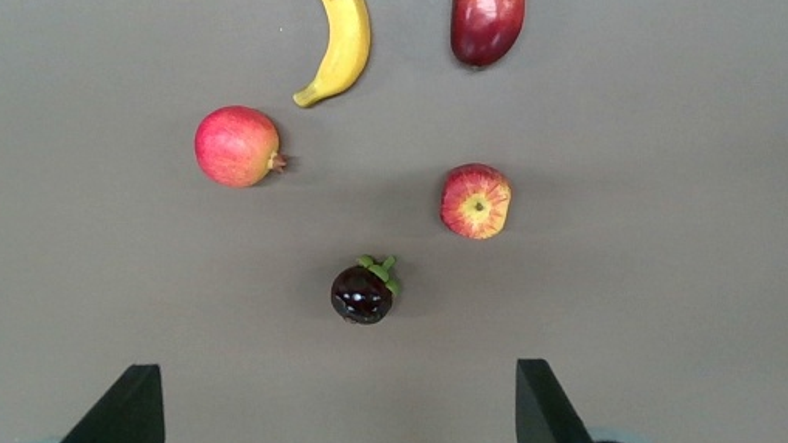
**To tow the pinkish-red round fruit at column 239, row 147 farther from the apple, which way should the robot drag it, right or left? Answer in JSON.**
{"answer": "left"}

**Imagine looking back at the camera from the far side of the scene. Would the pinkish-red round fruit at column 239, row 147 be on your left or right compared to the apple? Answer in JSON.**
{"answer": "right"}

